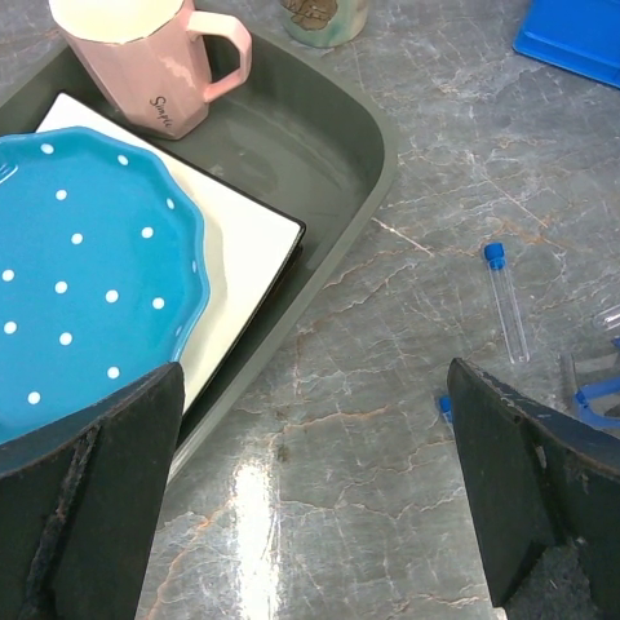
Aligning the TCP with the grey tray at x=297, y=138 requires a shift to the left.
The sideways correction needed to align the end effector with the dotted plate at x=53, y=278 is 16.4 centimetres left.
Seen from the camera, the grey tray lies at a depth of 39.5 centimetres.
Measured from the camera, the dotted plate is 31.2 centimetres away.
